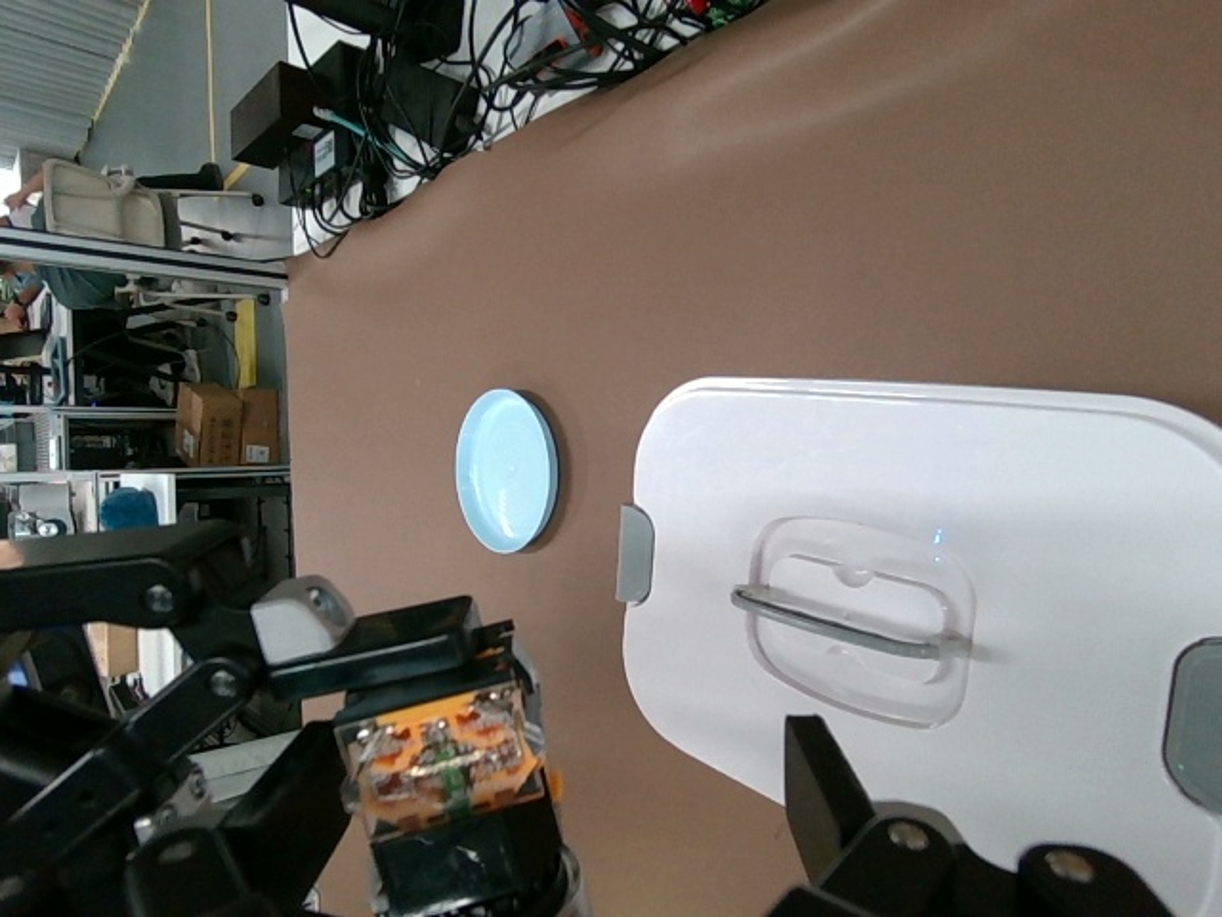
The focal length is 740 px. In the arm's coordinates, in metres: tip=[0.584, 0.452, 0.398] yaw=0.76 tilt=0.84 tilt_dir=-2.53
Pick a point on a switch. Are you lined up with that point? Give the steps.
Switch: at (443, 759)
Where the gripper would land if it went straight down: (566, 730)
Gap right in the image ~ -0.001 m
Gap up in the image ~ 0.001 m
Image right, in the arm's axes = (cos(yaw), sin(yaw)) = (cos(0.76), sin(0.76)) = (0.725, 0.689)
Image up, in the arm's axes = (-sin(yaw), cos(yaw)) = (-0.689, 0.725)
Move = gap right * image right + gap up * image up = -0.001 * (0.725, 0.689) + 0.001 * (-0.689, 0.725) = (-0.001, 0.000) m
Goal = tip + move = (0.584, 0.452) + (-0.001, 0.000) = (0.583, 0.452) m
Distance to move = sqrt((-0.001)**2 + 0.000**2) = 0.001 m
Lined up (within 0.02 m)? 0.001 < 0.02, so yes
